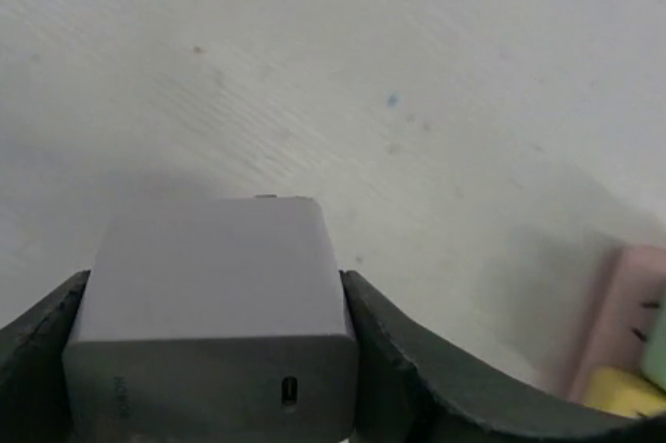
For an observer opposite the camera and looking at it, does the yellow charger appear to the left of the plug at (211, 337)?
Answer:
yes
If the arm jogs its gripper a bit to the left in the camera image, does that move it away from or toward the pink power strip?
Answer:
away from
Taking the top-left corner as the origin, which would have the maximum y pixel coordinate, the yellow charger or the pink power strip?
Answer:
the yellow charger
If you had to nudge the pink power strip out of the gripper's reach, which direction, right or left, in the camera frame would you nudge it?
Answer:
right
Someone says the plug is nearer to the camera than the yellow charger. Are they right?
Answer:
yes
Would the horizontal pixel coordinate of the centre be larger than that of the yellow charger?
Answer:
no
